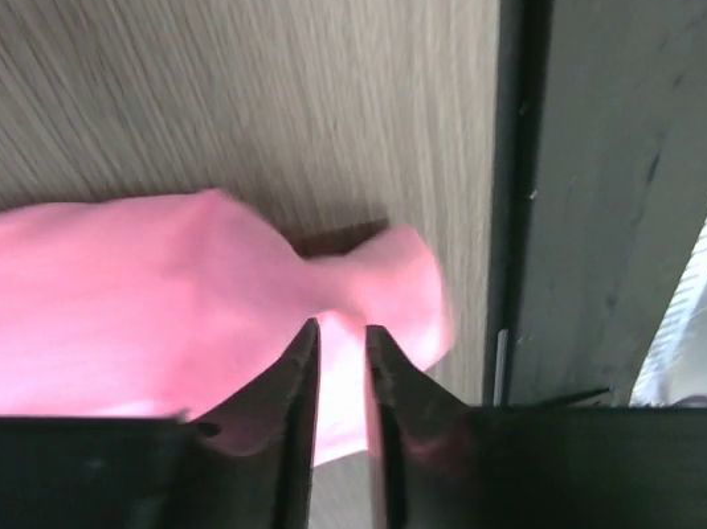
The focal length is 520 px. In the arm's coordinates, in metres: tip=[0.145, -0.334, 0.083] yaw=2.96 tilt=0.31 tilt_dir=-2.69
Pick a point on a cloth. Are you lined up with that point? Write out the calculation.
Cloth: pixel (138, 306)
Where the gripper would land: (300, 204)
Offset right in the picture ≈ -0.063 m
Offset up in the picture ≈ -0.020 m
Picture right, in the arm's axes = (cos(yaw), sin(yaw)) = (cos(2.96), sin(2.96)) = (-0.984, 0.181)
Picture up, in the arm's axes = (-sin(yaw), cos(yaw)) = (-0.181, -0.984)
Move = offset right × picture right + offset up × picture up = -0.063 × (-0.984, 0.181) + (-0.020) × (-0.181, -0.984) = (0.066, 0.008) m
Target = tip + move = (0.145, -0.334) + (0.066, 0.008) = (0.211, -0.326) m
Distance to move = √(0.066² + 0.008²) = 0.066 m
Lined up (within 0.02 m)? 0.066 ≥ 0.02, so no
